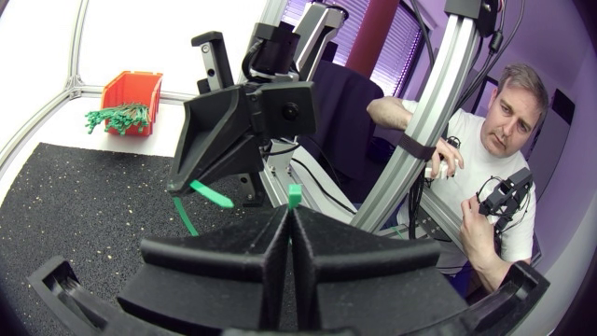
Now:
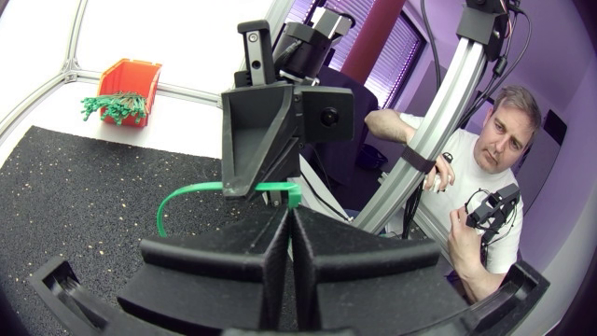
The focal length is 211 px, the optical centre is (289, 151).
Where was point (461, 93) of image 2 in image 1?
[455, 73]
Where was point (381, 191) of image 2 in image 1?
[381, 183]
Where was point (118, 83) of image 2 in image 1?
[121, 95]
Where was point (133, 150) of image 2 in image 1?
[139, 158]
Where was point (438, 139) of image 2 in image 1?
[435, 123]
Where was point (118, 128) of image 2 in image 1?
[123, 138]
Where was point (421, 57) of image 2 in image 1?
[425, 45]
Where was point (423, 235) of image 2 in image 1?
[436, 226]
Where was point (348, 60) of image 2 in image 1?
[351, 54]
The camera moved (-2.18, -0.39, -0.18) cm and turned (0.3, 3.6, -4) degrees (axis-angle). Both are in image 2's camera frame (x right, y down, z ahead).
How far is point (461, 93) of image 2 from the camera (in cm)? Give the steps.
Match in image 1: (455, 73)
Lens distortion: too large to triangulate
Depth by eye ≈ 15.7 cm
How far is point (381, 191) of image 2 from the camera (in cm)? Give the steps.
Match in image 1: (381, 183)
Lens distortion: too large to triangulate
Depth by eye ≈ 22.7 cm
